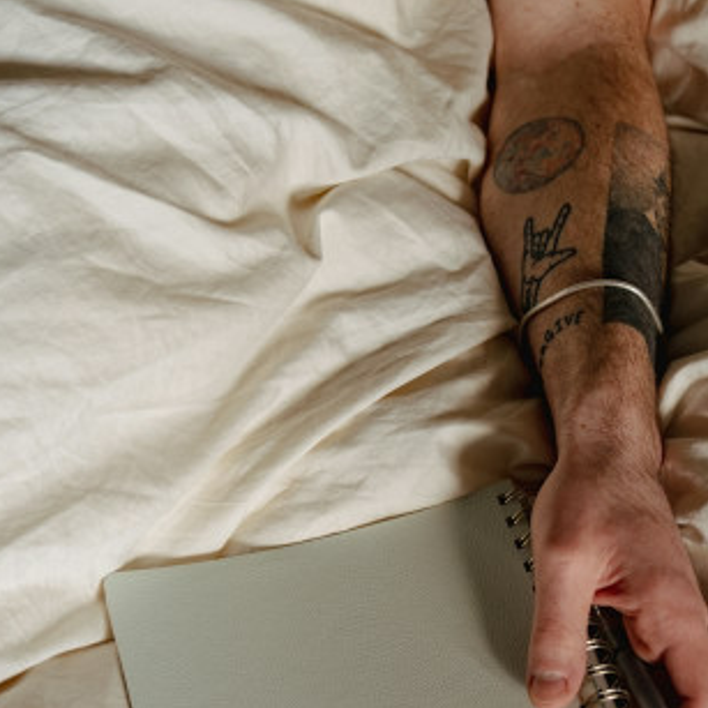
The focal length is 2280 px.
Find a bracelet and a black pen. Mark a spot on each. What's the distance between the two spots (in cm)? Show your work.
Bracelet: pixel (591, 287), depth ≈ 107.3 cm
Black pen: pixel (633, 672), depth ≈ 97.4 cm
Difference in the image plane ≈ 17.2 cm
Depth difference = 107.3 - 97.4 = 9.9 cm
Total distance = √(difference in the image plane² + depth difference²) = √(17.2² + 9.9²) = 19.8 cm
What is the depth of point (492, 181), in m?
1.145
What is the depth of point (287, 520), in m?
0.994
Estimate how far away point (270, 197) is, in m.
1.024
